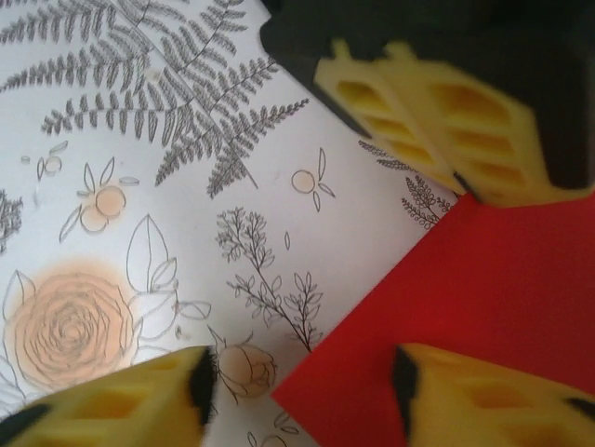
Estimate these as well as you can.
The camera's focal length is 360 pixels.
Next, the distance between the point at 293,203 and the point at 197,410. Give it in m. Roughly 0.070 m in a straight line.
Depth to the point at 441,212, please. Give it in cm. The point at 441,212 sits about 12.8 cm away.
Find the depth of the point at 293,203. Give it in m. 0.127 m or so.
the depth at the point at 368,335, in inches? About 4.5 in from the camera.
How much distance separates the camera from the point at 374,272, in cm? Around 12.4 cm.
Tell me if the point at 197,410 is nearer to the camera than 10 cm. Yes
